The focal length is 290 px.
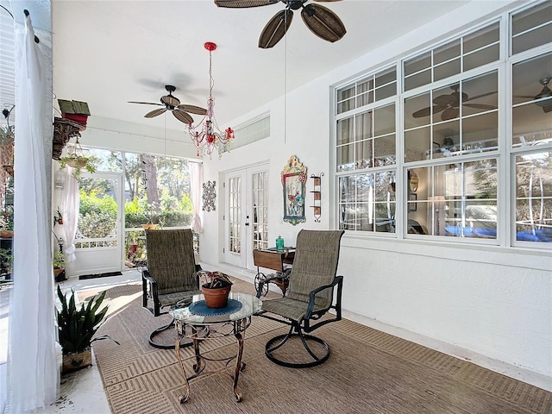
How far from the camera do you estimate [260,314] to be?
2.48 meters

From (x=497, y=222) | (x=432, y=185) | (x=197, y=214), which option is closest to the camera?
(x=497, y=222)

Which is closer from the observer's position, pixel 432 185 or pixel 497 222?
pixel 497 222

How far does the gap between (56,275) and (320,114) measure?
5.17 metres

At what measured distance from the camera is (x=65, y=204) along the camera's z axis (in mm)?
5348

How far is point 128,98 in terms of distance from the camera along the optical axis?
490 cm

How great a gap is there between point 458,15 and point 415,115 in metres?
0.95

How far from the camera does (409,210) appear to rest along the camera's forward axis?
3.26 metres

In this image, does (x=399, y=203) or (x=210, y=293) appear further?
(x=399, y=203)

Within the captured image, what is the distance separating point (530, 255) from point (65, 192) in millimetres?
6652

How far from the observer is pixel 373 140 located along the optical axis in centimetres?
362

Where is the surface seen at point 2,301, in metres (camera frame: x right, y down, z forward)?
(-1.65, 0.57, 1.76)

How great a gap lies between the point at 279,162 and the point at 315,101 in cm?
112

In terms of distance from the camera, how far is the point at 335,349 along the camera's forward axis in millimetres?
2668

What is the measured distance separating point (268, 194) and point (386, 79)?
2561mm

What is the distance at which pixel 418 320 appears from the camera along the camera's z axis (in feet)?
9.87

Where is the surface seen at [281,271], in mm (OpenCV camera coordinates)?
(78, 889, 4039)

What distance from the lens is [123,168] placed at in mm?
6082

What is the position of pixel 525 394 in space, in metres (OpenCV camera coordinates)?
(1.72, 1.29, 2.02)

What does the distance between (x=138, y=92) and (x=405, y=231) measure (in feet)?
14.5

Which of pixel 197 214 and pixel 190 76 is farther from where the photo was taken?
pixel 197 214

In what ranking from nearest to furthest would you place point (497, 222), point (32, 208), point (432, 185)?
point (32, 208), point (497, 222), point (432, 185)

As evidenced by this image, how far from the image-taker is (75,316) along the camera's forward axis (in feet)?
7.50
